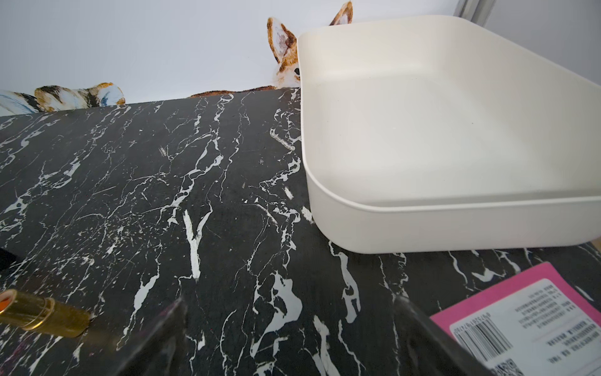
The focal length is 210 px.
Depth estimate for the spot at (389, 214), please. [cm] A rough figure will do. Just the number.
13
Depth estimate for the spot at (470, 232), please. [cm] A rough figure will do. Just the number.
14
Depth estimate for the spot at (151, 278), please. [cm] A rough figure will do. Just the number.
19
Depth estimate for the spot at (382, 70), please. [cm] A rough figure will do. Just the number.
38
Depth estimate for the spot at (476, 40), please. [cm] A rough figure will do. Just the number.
28
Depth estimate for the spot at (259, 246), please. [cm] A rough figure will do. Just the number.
20
